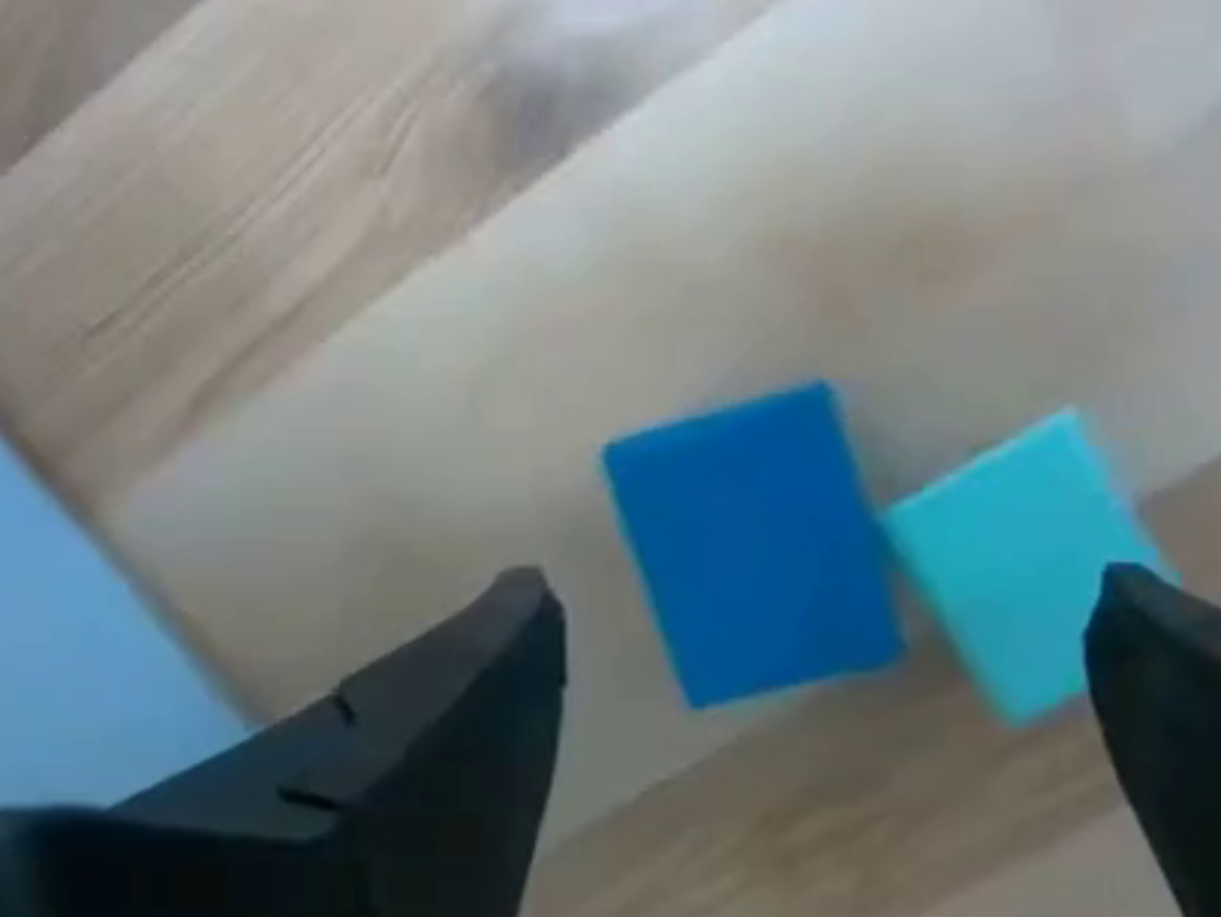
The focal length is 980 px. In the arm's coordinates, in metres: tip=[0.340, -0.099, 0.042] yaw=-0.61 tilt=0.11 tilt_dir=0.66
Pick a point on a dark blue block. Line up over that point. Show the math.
Dark blue block: pixel (750, 542)
Spot straight below the gripper: (806, 557)
Gap right in the picture ≈ -0.008 m
Gap up in the picture ≈ 0.002 m
Picture right, in the arm's axes = (cos(yaw), sin(yaw)) = (cos(-0.61), sin(-0.61)) = (0.820, -0.573)
Picture up, in the arm's axes = (-sin(yaw), cos(yaw)) = (0.573, 0.820)
Move = gap right * picture right + gap up * picture up = -0.008 * (0.820, -0.573) + 0.002 * (0.573, 0.820) = (-0.005, 0.006) m
New position = tip + move = (0.340, -0.099) + (-0.005, 0.006) = (0.335, -0.093) m
Distance to move = sqrt((-0.005)^2 + 0.006^2) = 0.008 m
Lined up before moving (within 0.02 m)? 0.008 < 0.02, so yes
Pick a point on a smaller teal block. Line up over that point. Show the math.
Smaller teal block: pixel (1021, 560)
Spot straight below the gripper: (806, 557)
Gap right in the picture ≈ 0.029 m
Gap up in the picture ≈ -0.001 m
Picture right, in the arm's axes = (cos(yaw), sin(yaw)) = (cos(-0.61), sin(-0.61)) = (0.820, -0.573)
Picture up, in the arm's axes = (-sin(yaw), cos(yaw)) = (0.573, 0.820)
Move = gap right * picture right + gap up * picture up = 0.029 * (0.820, -0.573) + (-0.001) * (0.573, 0.820) = (0.023, -0.017) m
New position = tip + move = (0.340, -0.099) + (0.023, -0.017) = (0.363, -0.116) m
Distance to move = sqrt(0.023^2 + (-0.017)^2) = 0.029 m
Lined up before moving (within 0.02 m)? 0.029 >= 0.02, so no
